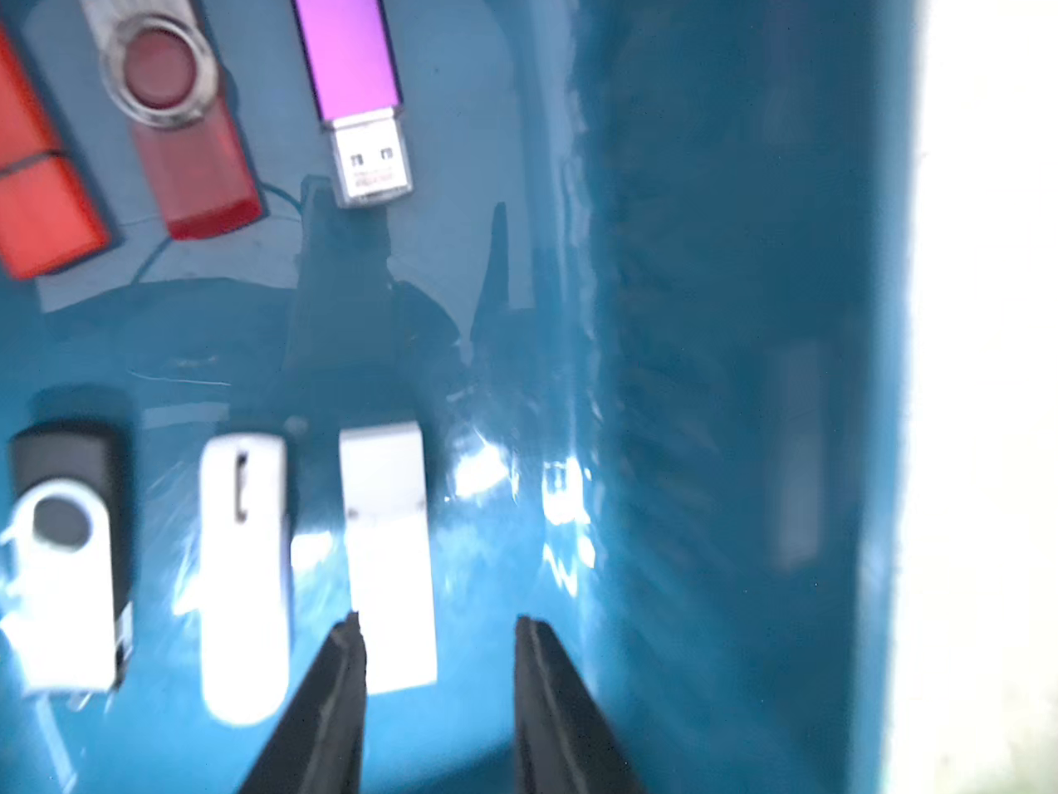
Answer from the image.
Side to side, the width of the rounded white plastic drive at (244, 574) is about nineteen millimetres.
In the real world, the longest dimension of the rounded white plastic drive at (244, 574) is about sixty millimetres.
The white rectangular usb flash drive at (389, 541) sits one hundred twenty millimetres from the camera.
The vector from the rounded white plastic drive at (244, 574) to the white rectangular usb flash drive at (389, 541) has a length of thirty millimetres.
